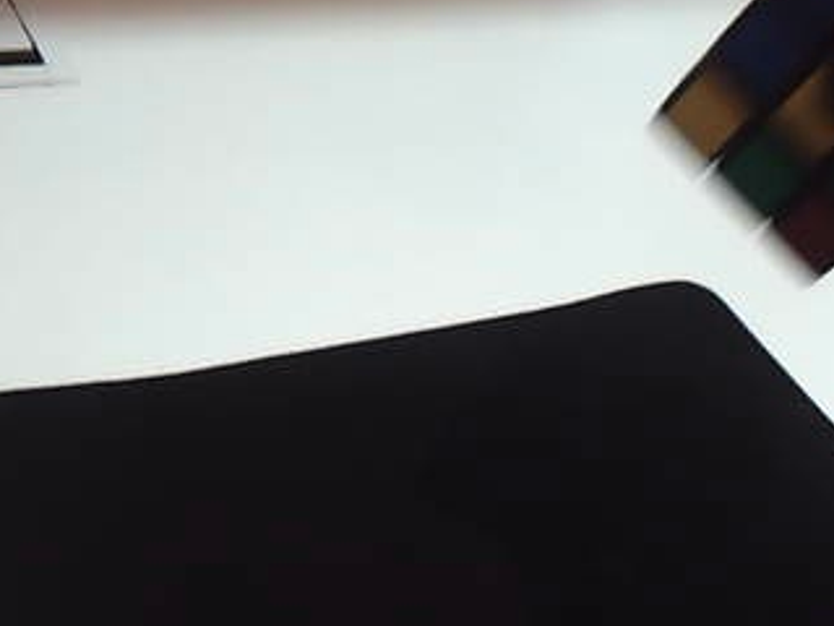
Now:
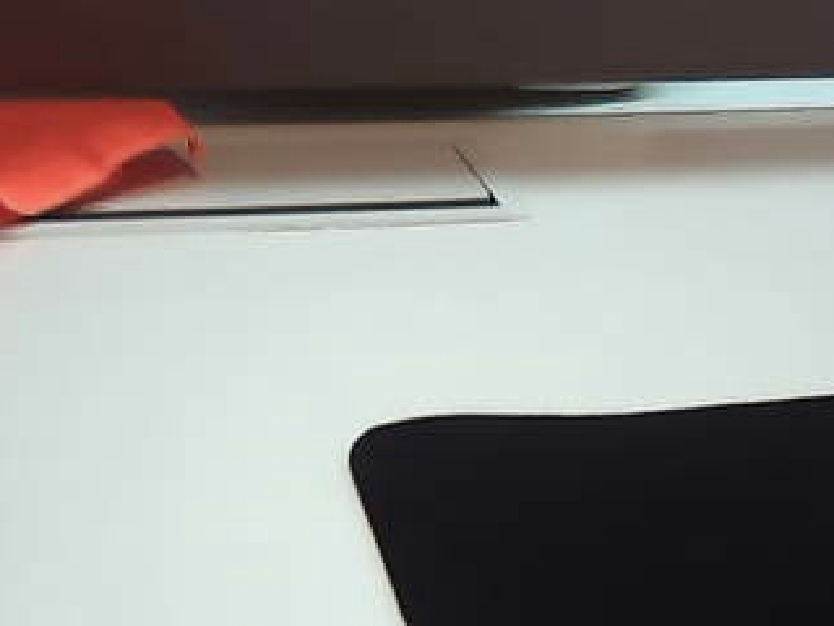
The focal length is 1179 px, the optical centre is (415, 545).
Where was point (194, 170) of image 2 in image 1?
out of view
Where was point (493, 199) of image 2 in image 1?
[37, 53]
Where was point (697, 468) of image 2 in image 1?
[240, 439]
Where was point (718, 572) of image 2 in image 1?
[253, 566]
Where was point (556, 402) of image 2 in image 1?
[106, 358]
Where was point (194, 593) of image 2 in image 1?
out of view
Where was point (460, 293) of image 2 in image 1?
[2, 201]
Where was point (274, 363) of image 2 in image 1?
out of view
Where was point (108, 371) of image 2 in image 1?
out of view
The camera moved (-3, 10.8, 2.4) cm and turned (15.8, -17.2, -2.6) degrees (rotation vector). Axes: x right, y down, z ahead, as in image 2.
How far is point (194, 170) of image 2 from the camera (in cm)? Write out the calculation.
In image 1: out of view, so can't triangulate
Depth by eye ~ 62.2 cm
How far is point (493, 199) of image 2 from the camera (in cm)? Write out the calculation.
In image 1: (37, 53)
Lens distortion: small
Corrected for the turn = (37, 53) rotated by (-15.8, 17.2, 2.6) degrees = (431, 411)
Shift in y = 411 - 199 = 212 px
Pixels from centre = 411 - 545 = -134 px
Depth = (focal length * move down - pixels from centre * move ahead) / shift = (1179 * 10.8 - (-134) * 2.4) / 212 = (12733.2 - (-321.6)) / 212 = 13054.8 / 212 = 61.6 cm
